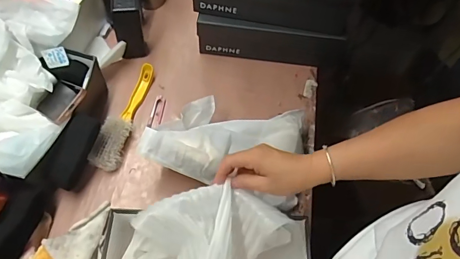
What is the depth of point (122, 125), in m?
0.718
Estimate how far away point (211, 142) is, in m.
0.634
